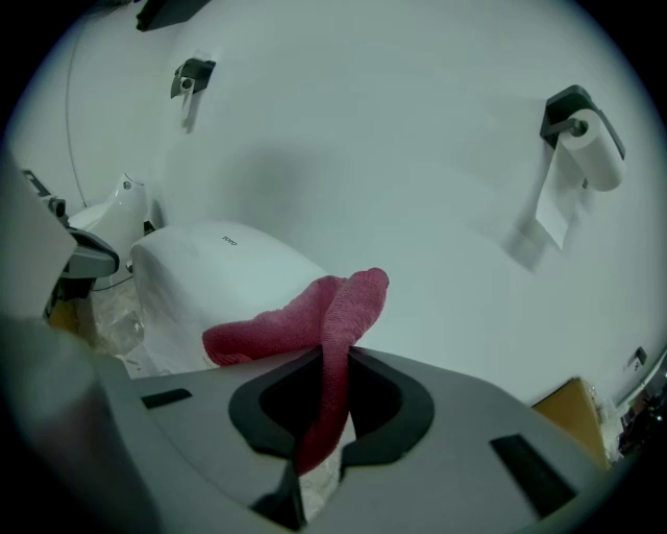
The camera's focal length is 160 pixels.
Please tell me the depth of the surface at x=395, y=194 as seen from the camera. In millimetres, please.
Approximately 257 millimetres
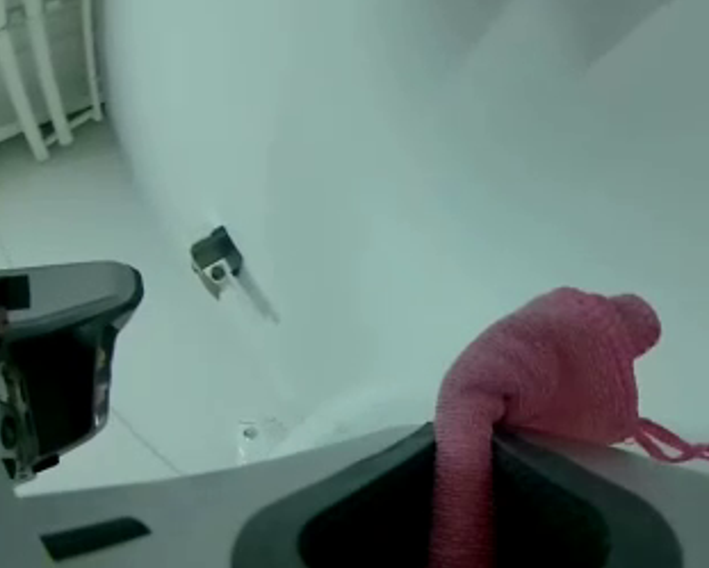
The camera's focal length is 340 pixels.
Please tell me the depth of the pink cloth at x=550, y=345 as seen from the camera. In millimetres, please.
Approximately 99 millimetres
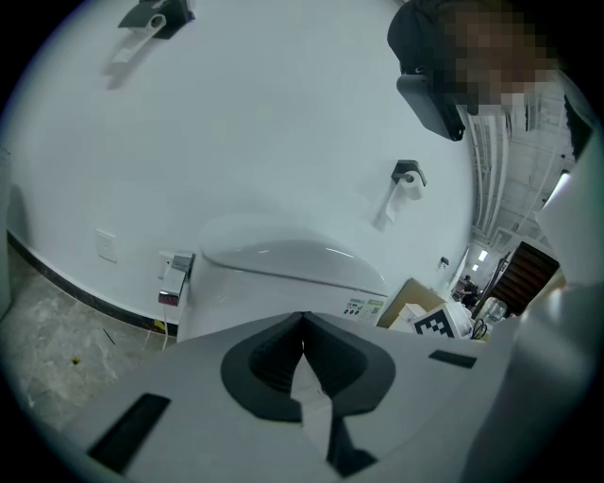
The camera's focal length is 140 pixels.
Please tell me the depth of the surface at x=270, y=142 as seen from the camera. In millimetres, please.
Approximately 342 millimetres
